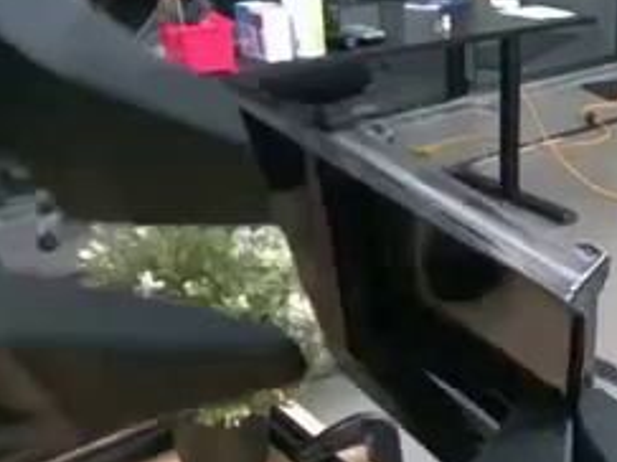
### What depth would a depth sensor at the camera report for point 351,453?
A) 18in
B) 26in
B)

### Point 54,57: more than 13in from the lens or not?
A) Yes
B) No
B)

### Estimate the real-world distance between point 351,453 and point 54,57.
A) 22in
B) 33in
C) 14in
A)

### Can you tell how far point 554,102 is from the camera?
A) 371in
B) 90in
C) 754in
D) 183in
D)

### Say how far point 443,346 is from point 272,437.
A) 71in
B) 23in
C) 41in
B)

